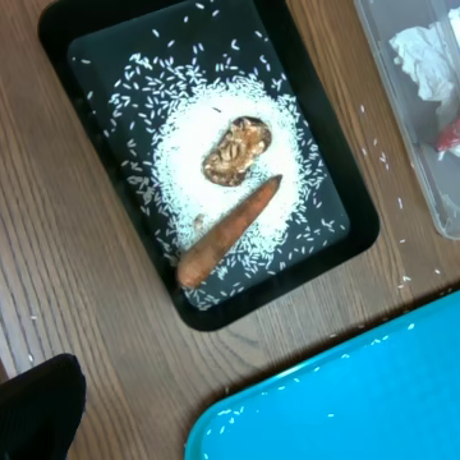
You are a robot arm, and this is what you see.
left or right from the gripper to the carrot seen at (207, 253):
left
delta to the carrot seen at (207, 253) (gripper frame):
left by 0.061 m, down by 0.092 m, forward by 0.222 m
